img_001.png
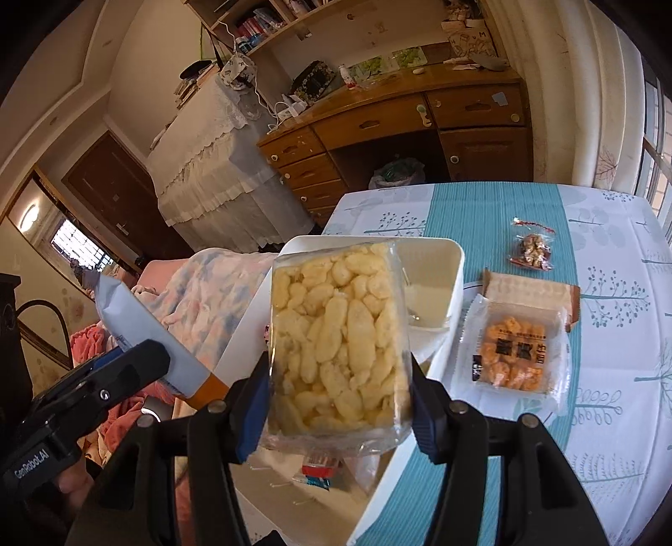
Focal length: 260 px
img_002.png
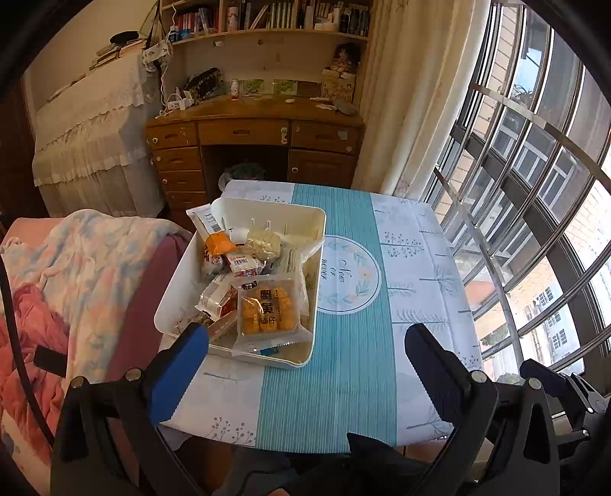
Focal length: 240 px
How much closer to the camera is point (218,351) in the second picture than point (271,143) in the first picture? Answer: 74.8 cm
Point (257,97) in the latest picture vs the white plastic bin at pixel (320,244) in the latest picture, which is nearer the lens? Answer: the white plastic bin at pixel (320,244) in the latest picture
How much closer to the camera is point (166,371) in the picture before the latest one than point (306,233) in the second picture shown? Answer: 43.8 cm
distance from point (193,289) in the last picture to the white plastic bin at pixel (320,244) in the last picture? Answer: roughly 25.8 cm
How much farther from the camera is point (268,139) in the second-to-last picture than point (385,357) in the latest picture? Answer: 66.5 cm
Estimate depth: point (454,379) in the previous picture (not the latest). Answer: roughly 22.7 cm
